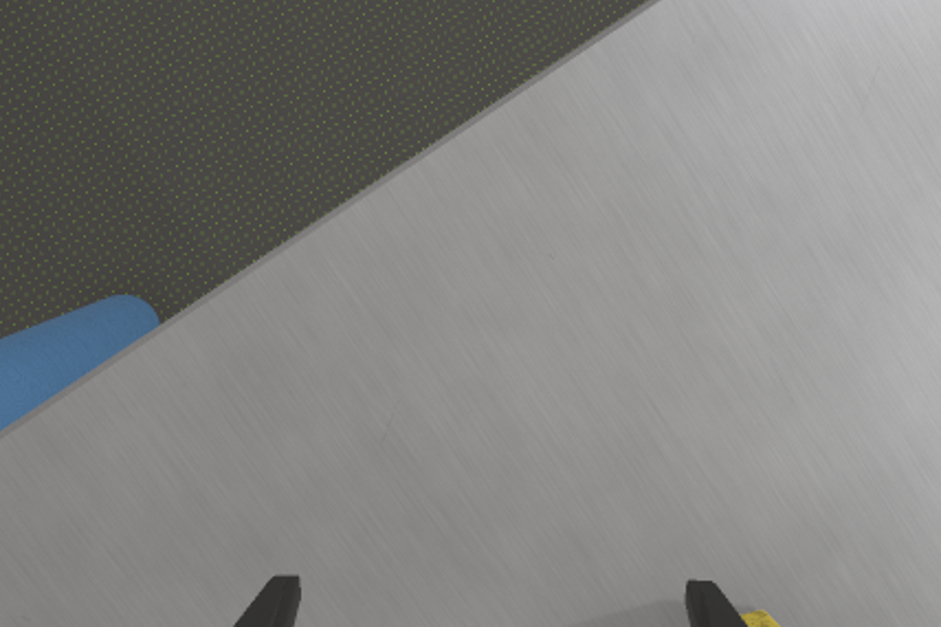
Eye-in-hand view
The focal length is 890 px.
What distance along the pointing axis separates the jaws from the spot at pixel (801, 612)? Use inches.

4.1 in

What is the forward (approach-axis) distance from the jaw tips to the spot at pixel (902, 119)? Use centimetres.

16.8 cm

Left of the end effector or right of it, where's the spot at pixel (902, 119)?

right

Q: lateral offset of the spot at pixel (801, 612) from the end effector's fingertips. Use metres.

right 0.098 m

